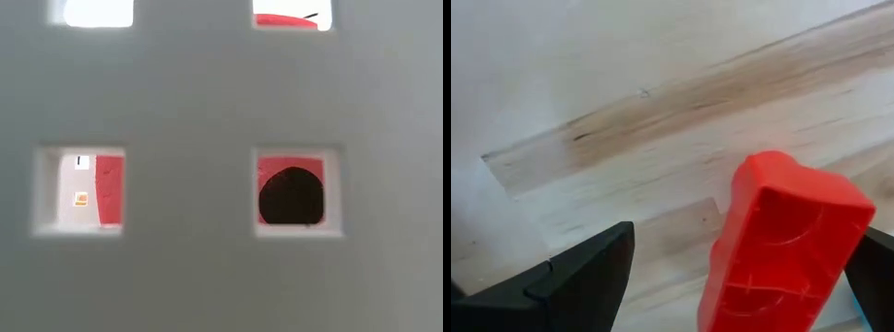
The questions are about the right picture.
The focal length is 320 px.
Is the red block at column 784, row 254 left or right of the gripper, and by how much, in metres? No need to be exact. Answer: right: 0.01 meters
